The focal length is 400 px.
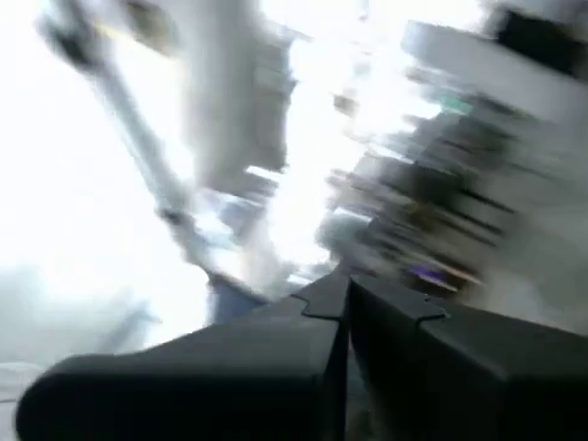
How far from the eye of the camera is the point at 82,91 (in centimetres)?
258.0

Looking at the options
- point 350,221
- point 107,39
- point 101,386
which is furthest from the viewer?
point 350,221

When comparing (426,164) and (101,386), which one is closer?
(101,386)

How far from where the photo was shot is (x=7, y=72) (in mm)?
2223

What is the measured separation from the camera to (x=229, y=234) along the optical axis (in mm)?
4070

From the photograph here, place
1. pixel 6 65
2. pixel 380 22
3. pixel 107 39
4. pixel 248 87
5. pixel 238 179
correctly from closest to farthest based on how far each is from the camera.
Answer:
1. pixel 6 65
2. pixel 107 39
3. pixel 380 22
4. pixel 248 87
5. pixel 238 179

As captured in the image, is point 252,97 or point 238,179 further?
point 238,179

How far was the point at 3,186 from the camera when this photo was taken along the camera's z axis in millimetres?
2414

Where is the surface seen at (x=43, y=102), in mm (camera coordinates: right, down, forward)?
(-1496, -708, 2423)

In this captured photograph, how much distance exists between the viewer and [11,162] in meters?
2.405

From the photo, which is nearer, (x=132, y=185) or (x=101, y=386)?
(x=101, y=386)

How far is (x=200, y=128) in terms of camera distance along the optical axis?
11.125 ft

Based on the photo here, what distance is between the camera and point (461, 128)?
4340mm

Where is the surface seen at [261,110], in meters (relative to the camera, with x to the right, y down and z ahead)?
(-0.280, -0.959, 3.497)

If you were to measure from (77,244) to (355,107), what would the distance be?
2.506m

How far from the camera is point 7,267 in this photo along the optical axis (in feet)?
8.550

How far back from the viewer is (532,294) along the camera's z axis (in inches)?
123.98

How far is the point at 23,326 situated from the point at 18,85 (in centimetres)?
163.7

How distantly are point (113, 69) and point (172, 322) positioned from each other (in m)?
2.458

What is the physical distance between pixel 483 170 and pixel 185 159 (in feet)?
10.502

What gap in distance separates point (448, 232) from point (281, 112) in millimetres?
2489

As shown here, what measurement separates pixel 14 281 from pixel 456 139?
4264 millimetres

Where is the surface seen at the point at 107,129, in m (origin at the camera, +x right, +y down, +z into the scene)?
(-1.296, -0.635, 2.807)
